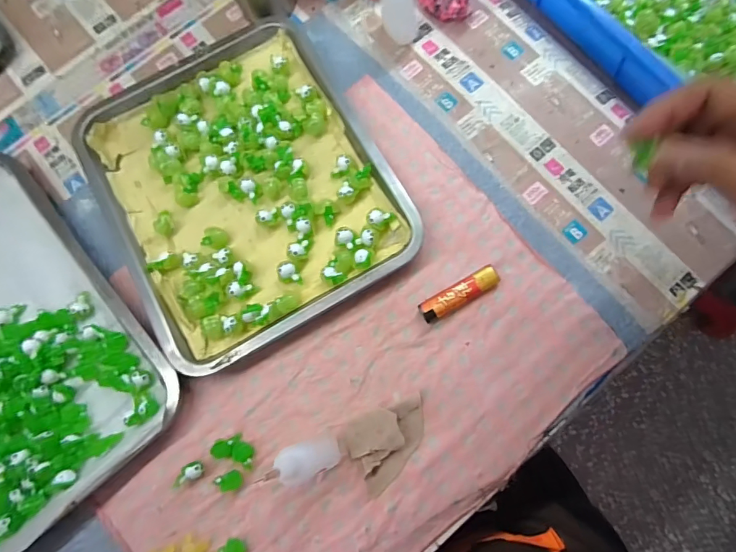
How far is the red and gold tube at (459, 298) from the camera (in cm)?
38.6
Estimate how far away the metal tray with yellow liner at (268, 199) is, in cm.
41.1
